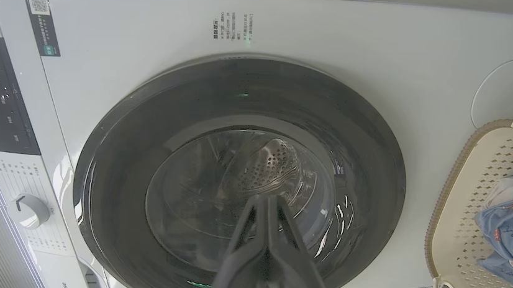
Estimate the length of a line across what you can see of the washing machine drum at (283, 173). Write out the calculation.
Physical span ≈ 44.2 cm
Edges: (78, 205), (401, 155)
Span in pixels = sqrt((401 - 78)^2 + (205 - 155)^2) = 327 px
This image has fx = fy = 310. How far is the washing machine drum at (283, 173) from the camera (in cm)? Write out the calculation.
Depth = focal length * physical span / span in pixels = 310 * 44.2 / 327 = 41.9 cm
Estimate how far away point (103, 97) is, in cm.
38.8
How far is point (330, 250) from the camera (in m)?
0.536
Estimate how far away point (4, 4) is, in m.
0.326
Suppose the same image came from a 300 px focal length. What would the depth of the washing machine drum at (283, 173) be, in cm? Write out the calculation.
Depth = focal length * physical span / span in pixels = 300 * 44.2 / 327 = 40.6 cm
